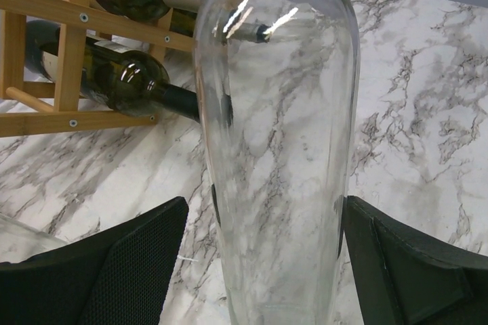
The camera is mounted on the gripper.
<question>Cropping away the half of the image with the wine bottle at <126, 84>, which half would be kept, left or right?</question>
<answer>right</answer>
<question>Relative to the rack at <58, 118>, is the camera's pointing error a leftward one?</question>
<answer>no</answer>
